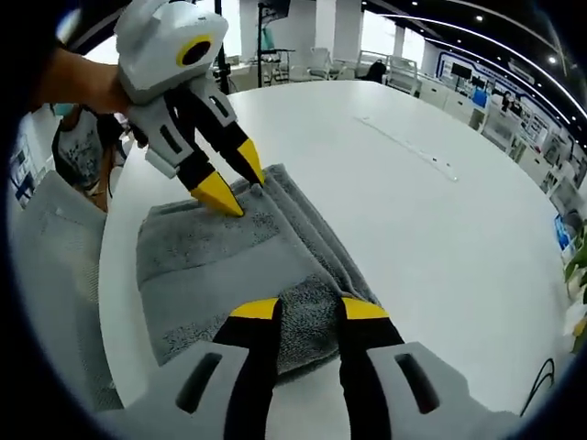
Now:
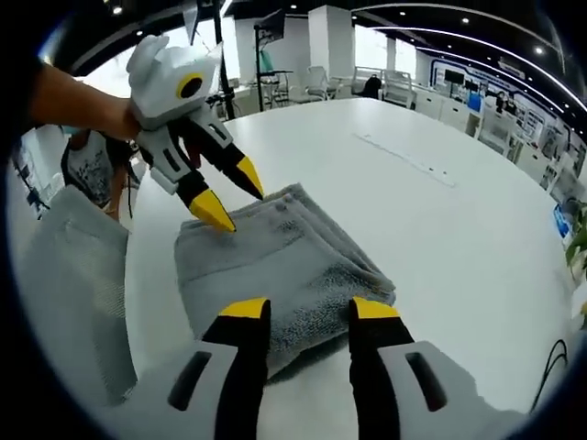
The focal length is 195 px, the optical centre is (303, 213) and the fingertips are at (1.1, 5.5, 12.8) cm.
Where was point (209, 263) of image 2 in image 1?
[173, 258]
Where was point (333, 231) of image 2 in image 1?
[314, 226]
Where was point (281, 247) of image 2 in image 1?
[252, 244]
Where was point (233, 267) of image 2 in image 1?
[199, 264]
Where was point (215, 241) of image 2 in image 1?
[183, 231]
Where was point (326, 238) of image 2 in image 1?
[303, 237]
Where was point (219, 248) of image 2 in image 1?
[187, 241]
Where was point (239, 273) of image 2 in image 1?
[207, 272]
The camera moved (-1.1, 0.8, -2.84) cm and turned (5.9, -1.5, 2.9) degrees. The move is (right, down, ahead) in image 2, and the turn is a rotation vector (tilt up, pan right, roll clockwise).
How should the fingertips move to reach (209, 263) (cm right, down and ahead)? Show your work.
In image 1: (173, 258)
Lens distortion: too large to triangulate
Estimated depth: about 18.6 cm
Right of the camera: about -10.1 cm
Down from the camera: about 5.3 cm
Offset = (right, down, depth) - fingertips = (-10.1, 5.3, 18.6) - (1.1, 5.5, 12.8) = (-11.2, -0.2, 5.8) cm
Would the fingertips close on that exact spot? no
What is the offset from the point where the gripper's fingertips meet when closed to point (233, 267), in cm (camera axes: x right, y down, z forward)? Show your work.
In image 1: (199, 264)
Lens distortion: too large to triangulate
Estimated depth: about 18.2 cm
Right of the camera: about -7.1 cm
Down from the camera: about 5.4 cm
Offset = (right, down, depth) - fingertips = (-7.1, 5.4, 18.2) - (1.1, 5.5, 12.8) = (-8.2, -0.1, 5.4) cm
Would the fingertips close on that exact spot? no
